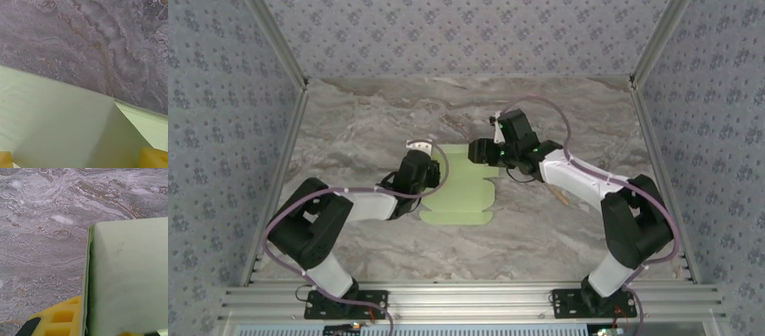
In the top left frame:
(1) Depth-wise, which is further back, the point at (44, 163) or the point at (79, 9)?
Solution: point at (79, 9)
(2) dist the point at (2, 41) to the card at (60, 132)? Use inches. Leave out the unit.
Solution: 9.6
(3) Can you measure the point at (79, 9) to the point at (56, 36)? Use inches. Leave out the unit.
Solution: 1.6
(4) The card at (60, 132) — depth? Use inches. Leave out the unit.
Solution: 3.6
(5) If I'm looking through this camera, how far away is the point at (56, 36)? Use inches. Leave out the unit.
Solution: 10.3
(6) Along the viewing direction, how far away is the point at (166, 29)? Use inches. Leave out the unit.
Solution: 8.1
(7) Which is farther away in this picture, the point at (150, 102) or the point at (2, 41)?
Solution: point at (2, 41)
